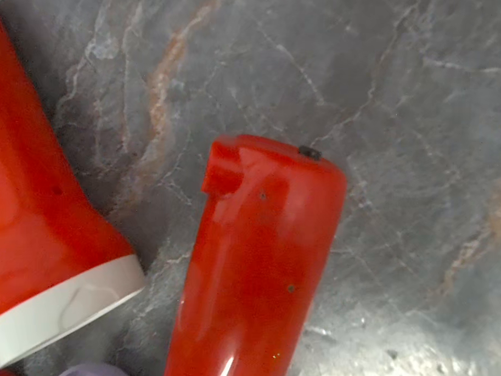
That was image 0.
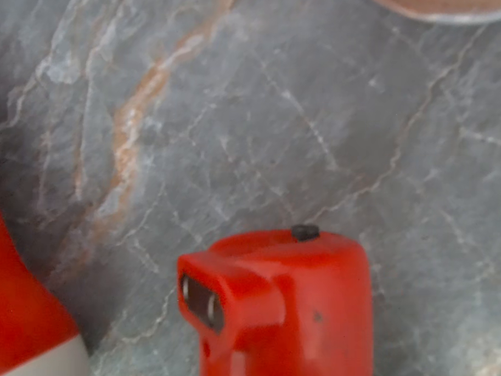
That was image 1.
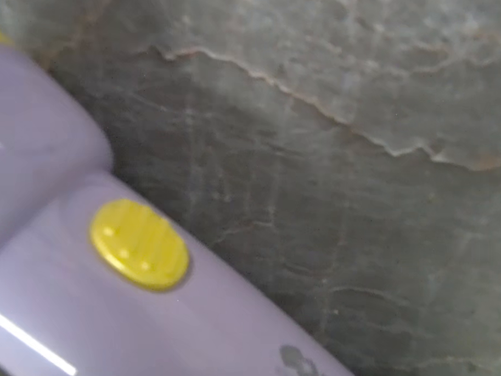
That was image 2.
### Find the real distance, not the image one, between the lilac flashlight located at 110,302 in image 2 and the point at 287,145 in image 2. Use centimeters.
4.3 centimeters.

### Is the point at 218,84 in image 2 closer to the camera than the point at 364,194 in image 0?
Yes.

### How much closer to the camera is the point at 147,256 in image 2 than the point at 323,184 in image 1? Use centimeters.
3.2 centimeters.

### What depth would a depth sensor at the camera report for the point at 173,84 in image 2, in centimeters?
7.9 centimeters.

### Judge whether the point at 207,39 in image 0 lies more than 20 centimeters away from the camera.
No.

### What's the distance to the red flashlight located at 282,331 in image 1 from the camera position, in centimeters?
6.3 centimeters.

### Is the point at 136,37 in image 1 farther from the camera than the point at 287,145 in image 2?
Yes.

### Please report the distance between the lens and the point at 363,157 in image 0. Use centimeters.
10.8 centimeters.

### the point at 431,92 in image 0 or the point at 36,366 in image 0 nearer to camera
The point at 431,92 in image 0.

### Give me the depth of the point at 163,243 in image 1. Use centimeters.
10.4 centimeters.

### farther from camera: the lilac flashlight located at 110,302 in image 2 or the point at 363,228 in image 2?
The point at 363,228 in image 2.

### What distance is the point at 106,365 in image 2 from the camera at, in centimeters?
5.5 centimeters.

